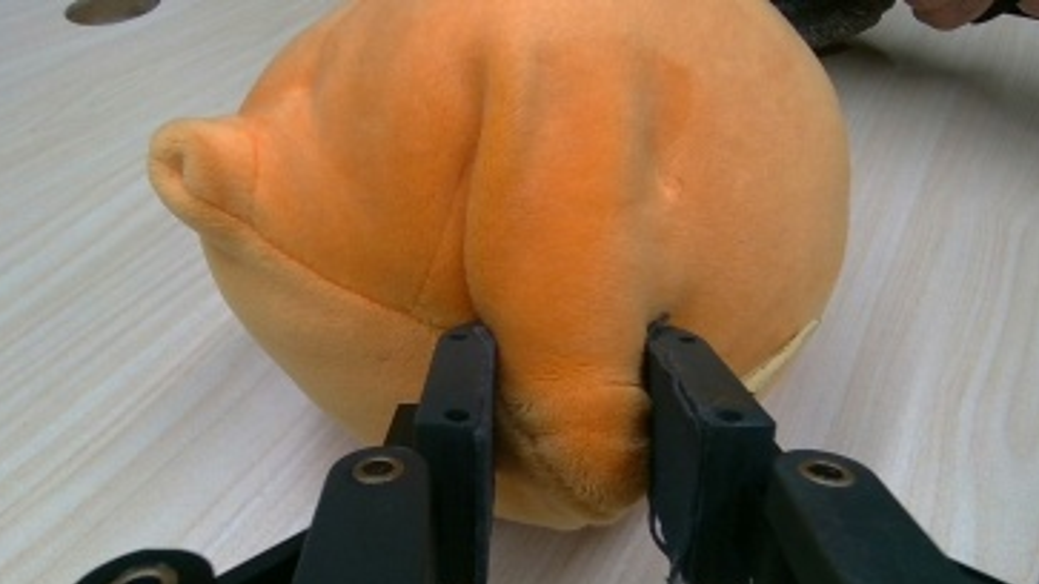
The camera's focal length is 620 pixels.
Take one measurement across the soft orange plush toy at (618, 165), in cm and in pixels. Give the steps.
Physical size ≈ 11.4 cm
Edge pixels: (301, 383), (799, 42)
Size in pixels = √((799 − 301)² + (383 − 42)²) = 604 px
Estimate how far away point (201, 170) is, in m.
0.098
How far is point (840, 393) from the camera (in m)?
0.176
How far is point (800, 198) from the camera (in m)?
0.111
